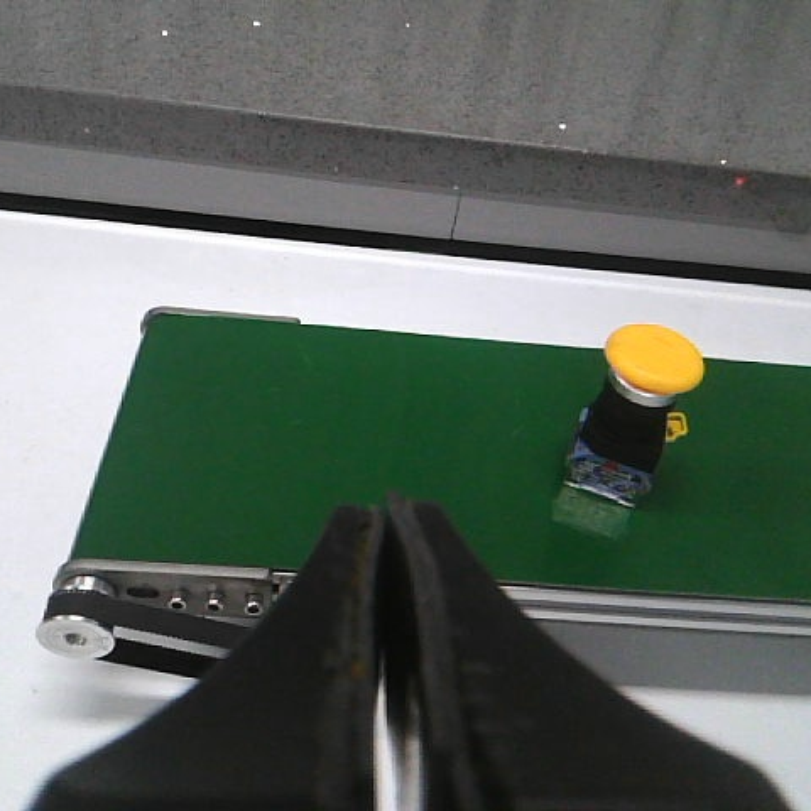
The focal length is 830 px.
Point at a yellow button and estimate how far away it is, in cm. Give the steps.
Position in the image: (651, 355)
Opposite edges: (607, 359), (702, 359)
Size in the image = 702 - 607 = 95 px
Physical size ~ 3.7 cm
Depth = focal length * physical size / size in the image = 830 * 3.7 / 95 = 32.3 cm
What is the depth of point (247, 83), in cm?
57.0
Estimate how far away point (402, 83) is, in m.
0.60
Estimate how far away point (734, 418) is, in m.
0.41
